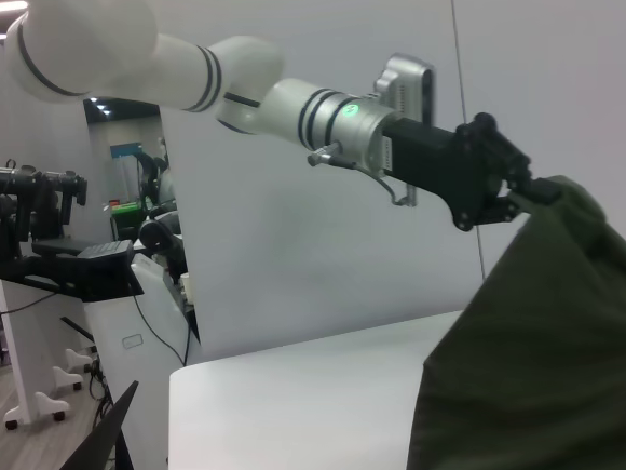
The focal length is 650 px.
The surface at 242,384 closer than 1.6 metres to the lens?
yes
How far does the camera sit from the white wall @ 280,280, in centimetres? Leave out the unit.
85.7
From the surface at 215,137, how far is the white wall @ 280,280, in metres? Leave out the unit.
0.202
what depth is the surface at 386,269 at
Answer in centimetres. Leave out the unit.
88.7
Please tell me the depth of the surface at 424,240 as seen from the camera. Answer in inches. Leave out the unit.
35.2
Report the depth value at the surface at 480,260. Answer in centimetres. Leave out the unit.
91.2
